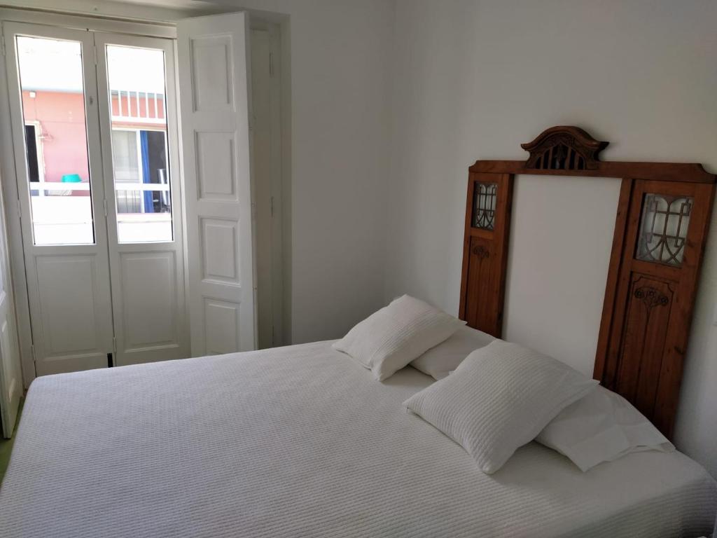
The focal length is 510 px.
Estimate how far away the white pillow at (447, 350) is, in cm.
222.9
